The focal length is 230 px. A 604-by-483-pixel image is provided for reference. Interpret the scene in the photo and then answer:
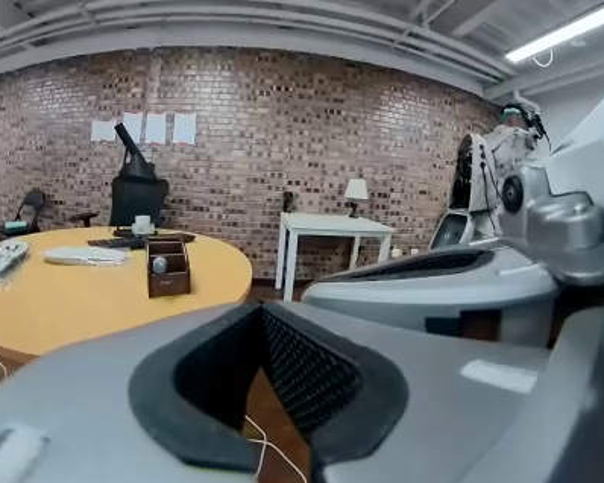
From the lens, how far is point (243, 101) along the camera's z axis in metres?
1.824

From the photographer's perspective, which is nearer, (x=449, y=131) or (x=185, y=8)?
(x=185, y=8)

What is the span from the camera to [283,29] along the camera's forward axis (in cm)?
169.6

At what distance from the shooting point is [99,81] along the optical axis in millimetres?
1389

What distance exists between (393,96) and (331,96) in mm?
741

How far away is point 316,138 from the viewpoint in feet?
6.785

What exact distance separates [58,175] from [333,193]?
2.977 metres

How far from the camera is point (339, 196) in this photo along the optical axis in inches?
89.03

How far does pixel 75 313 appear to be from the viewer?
330mm

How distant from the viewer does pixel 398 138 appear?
89.13 inches

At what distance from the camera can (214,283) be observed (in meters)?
0.615

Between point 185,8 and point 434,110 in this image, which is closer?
point 185,8

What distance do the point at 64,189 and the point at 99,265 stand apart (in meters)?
2.226

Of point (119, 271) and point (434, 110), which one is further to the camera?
point (434, 110)

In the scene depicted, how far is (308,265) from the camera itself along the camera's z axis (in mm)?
2353

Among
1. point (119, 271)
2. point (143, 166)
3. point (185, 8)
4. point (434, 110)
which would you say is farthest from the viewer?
point (434, 110)

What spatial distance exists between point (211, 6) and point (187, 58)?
578 mm

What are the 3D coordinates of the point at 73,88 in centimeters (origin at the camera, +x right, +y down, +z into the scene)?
(-239.6, -152.3, 131.7)

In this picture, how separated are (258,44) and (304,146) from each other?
3.773 feet

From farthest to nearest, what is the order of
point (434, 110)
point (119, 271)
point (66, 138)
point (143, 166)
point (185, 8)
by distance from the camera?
1. point (434, 110)
2. point (66, 138)
3. point (185, 8)
4. point (143, 166)
5. point (119, 271)

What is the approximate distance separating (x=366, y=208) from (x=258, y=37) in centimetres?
208.4

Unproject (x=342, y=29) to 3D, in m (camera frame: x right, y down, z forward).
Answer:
(0.481, -1.954, 1.617)

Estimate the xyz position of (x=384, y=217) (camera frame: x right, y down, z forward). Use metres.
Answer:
(0.884, -0.230, 2.438)
